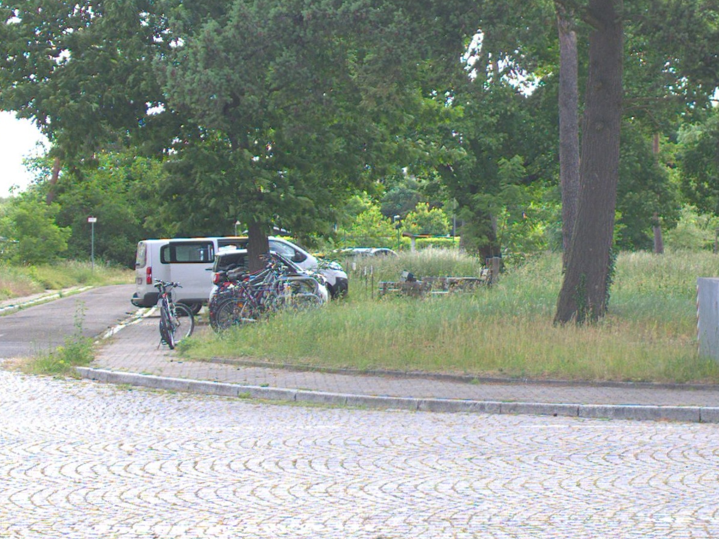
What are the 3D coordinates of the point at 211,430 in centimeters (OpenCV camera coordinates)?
(-123, 134, 1734)

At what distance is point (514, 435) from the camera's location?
1658 cm

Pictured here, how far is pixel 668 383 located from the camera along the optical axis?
21.0 meters

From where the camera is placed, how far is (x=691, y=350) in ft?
76.1

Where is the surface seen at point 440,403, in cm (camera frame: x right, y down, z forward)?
(80, 132, 2058)

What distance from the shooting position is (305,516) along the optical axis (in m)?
11.8

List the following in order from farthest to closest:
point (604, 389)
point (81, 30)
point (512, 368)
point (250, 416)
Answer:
point (81, 30), point (512, 368), point (604, 389), point (250, 416)

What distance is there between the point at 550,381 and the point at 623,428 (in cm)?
400

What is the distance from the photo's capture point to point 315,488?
1296cm

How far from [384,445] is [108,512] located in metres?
3.96

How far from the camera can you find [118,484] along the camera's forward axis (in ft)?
43.6

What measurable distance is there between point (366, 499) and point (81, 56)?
29.5m

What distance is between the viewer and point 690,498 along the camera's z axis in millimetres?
12465

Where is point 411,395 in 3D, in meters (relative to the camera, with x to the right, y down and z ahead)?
(0.53, 1.28, 21.18)

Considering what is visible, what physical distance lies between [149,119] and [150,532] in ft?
98.6

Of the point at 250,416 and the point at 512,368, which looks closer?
the point at 250,416

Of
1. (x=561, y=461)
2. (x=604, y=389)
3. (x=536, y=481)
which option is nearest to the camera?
(x=536, y=481)

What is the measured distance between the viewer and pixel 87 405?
2092 cm

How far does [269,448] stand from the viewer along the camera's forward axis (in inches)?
610

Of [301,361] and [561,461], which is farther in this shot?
[301,361]

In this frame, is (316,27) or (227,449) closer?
(227,449)

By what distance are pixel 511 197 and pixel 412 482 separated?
157 ft

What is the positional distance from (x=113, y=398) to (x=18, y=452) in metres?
6.44
